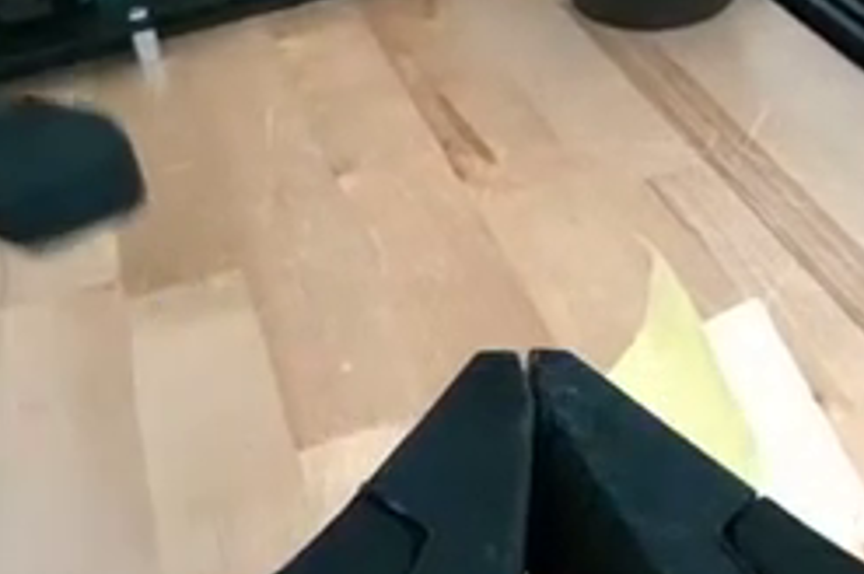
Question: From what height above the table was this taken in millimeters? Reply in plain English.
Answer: The camera is at 278 mm.

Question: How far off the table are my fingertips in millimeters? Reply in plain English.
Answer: The drop is 195 mm.

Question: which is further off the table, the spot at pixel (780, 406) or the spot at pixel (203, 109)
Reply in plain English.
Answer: It's the spot at pixel (780, 406).

